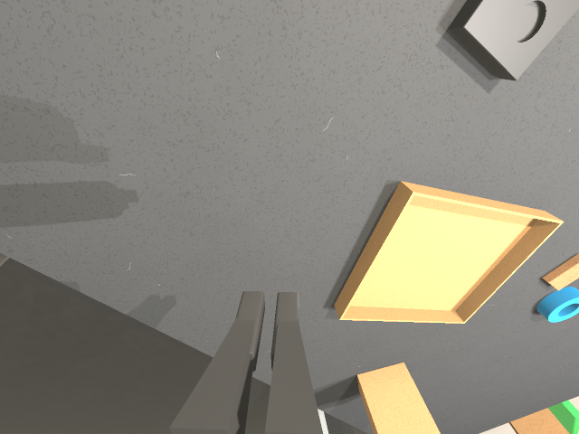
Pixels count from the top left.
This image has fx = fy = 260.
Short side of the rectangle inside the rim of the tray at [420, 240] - 174 millimetres
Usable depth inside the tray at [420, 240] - 19 millimetres
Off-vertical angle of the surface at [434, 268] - 90°
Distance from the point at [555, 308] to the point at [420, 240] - 305 millimetres
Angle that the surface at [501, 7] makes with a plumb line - 90°
